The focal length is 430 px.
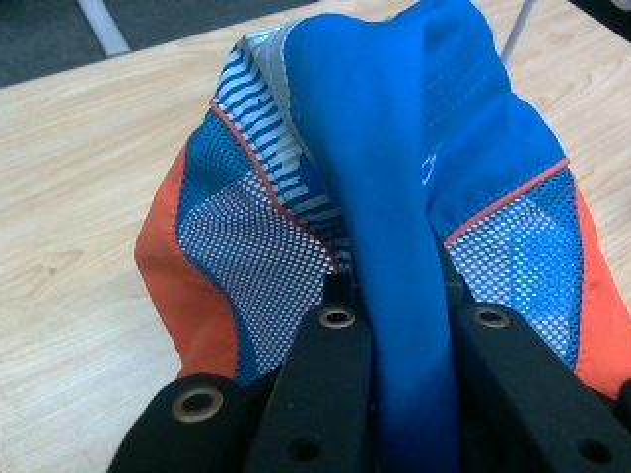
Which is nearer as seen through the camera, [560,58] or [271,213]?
[271,213]

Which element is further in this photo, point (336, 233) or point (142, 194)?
point (142, 194)

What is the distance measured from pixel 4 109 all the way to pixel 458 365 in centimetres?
43.3

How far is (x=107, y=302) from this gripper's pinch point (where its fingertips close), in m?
0.244

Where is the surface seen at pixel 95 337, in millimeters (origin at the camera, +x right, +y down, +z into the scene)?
(-139, 65, 282)

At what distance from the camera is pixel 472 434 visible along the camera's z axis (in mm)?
67

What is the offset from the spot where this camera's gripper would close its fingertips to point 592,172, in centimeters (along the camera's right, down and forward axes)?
(24.1, -6.7, 26.8)

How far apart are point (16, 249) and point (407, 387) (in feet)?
1.069

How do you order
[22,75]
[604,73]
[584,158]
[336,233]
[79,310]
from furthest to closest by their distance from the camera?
1. [22,75]
2. [604,73]
3. [584,158]
4. [79,310]
5. [336,233]

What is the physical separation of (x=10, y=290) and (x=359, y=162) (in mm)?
301

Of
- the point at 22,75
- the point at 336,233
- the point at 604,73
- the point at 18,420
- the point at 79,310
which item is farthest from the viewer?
the point at 22,75

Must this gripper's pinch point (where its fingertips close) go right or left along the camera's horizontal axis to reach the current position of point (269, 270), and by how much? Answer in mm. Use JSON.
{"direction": "left", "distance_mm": 30}

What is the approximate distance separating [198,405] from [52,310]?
0.275 metres

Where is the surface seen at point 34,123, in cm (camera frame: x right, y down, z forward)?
(-23.1, -9.4, 36.8)

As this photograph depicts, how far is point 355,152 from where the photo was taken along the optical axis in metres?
0.084

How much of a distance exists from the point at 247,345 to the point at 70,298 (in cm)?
23.9

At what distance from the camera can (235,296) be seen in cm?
10.6

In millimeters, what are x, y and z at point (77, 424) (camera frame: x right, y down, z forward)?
(-137, 109, 256)

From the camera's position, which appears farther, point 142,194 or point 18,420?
point 142,194

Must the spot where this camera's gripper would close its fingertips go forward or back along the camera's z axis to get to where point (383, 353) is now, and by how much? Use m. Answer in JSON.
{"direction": "back", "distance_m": 0.039}

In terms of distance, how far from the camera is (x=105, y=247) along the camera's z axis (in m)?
0.314

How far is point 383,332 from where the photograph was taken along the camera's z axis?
7.3 cm

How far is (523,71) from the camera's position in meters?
0.451

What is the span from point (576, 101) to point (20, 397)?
53.7 cm

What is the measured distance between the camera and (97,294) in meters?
0.296

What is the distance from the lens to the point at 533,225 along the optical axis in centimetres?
10.6

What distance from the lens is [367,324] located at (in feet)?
0.244
